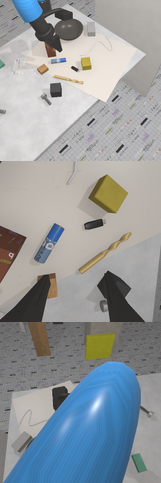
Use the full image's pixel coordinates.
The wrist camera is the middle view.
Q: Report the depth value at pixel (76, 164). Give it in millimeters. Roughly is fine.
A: 186 mm.
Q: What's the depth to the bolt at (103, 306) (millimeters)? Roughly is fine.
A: 252 mm.
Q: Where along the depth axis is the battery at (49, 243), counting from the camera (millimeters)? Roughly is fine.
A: 191 mm.
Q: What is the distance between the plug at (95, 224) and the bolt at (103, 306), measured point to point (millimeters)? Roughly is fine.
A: 171 mm.
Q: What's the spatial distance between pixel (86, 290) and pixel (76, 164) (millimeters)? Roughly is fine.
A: 230 mm.
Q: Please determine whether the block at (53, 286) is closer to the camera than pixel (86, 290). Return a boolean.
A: True
